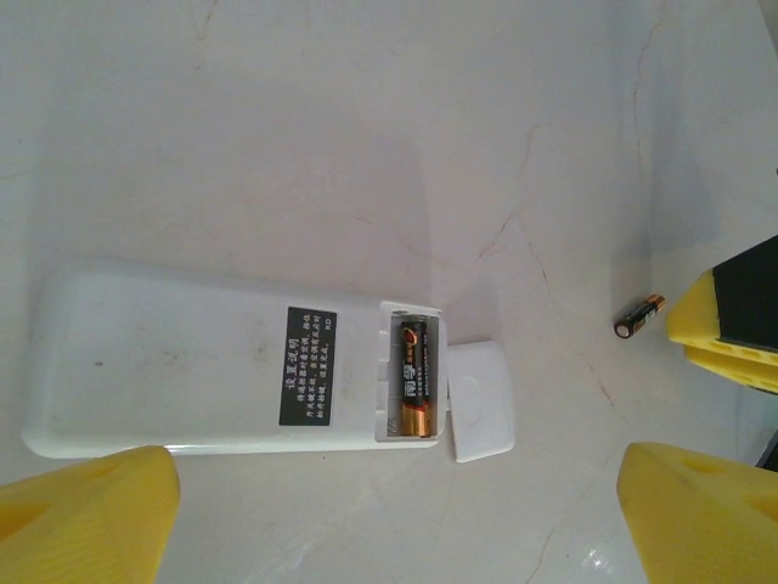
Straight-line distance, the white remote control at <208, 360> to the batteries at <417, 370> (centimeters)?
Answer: 7.6 cm or so.
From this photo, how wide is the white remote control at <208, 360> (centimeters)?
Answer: Maybe 5.1 cm.
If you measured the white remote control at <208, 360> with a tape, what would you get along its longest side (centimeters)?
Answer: It's about 17.1 cm long.
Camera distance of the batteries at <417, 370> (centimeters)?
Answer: Maybe 17.9 cm.
